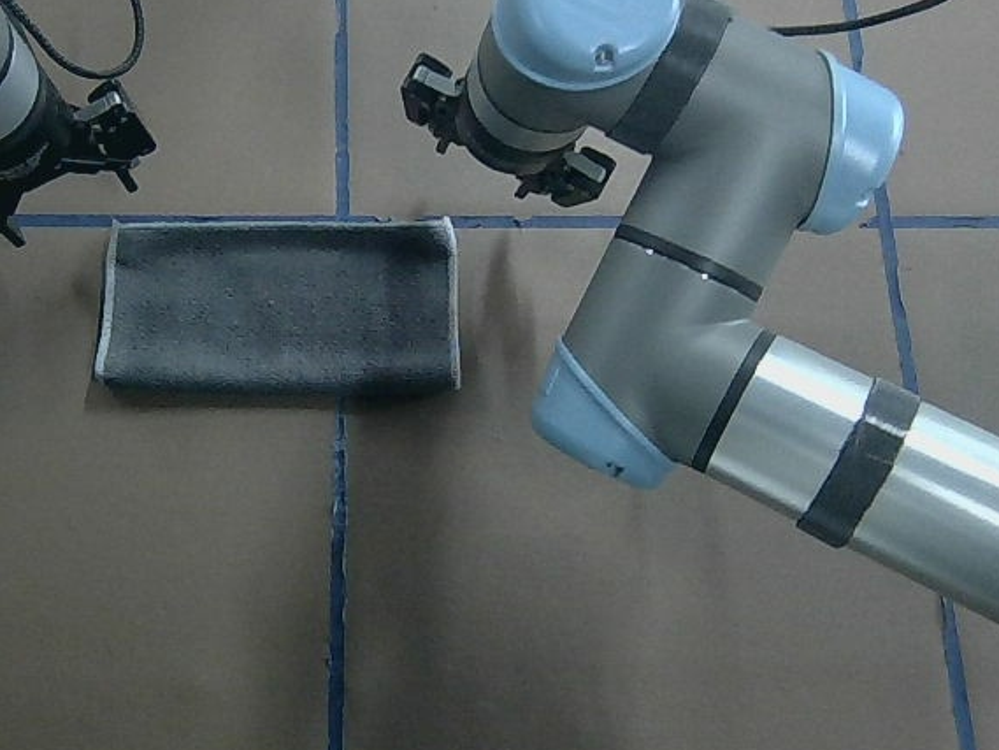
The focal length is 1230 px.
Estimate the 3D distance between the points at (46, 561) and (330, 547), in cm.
18.7
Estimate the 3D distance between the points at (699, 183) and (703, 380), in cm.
9.0
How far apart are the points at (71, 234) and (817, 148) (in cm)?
53.7
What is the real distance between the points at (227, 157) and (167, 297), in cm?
12.5
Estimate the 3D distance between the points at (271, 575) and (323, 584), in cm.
3.5
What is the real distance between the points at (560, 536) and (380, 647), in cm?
14.1
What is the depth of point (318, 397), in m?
0.84
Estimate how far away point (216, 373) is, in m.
0.84
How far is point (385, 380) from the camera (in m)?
0.84
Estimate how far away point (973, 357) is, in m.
0.86
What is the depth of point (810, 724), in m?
0.77
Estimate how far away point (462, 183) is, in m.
0.91
